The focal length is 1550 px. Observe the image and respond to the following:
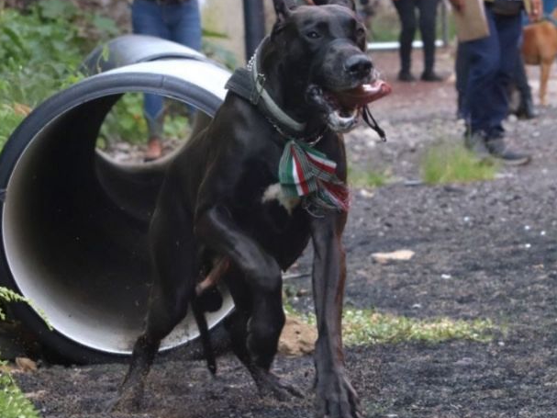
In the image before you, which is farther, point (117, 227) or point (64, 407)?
point (117, 227)

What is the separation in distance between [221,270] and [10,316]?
150 centimetres

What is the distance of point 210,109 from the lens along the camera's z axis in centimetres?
596

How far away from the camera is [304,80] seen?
16.0ft

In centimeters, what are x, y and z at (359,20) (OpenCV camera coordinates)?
(26, -60, 492)

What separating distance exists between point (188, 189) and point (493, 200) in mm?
4798

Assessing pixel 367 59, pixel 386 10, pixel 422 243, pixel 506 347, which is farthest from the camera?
pixel 386 10

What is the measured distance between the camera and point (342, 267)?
4.88 metres

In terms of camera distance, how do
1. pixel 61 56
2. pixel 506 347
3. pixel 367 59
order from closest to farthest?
pixel 367 59, pixel 506 347, pixel 61 56

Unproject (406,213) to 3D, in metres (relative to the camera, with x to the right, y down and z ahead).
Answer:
(0.79, 0.03, 9.65)

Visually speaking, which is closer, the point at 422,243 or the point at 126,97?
the point at 422,243

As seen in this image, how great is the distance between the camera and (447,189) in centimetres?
1038

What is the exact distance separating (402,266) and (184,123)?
15.8ft

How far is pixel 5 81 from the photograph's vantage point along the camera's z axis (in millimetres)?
9908

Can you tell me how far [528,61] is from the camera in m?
15.5

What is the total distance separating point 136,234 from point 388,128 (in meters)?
6.97

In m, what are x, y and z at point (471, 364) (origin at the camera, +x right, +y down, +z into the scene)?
(0.71, 0.57, 5.73)

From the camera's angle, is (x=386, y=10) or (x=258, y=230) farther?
(x=386, y=10)

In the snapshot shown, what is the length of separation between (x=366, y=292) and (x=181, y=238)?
87.0 inches

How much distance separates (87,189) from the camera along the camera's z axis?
7.34m

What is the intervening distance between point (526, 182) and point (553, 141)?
2116 mm

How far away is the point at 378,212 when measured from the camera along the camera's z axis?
385 inches

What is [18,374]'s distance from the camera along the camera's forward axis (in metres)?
5.98
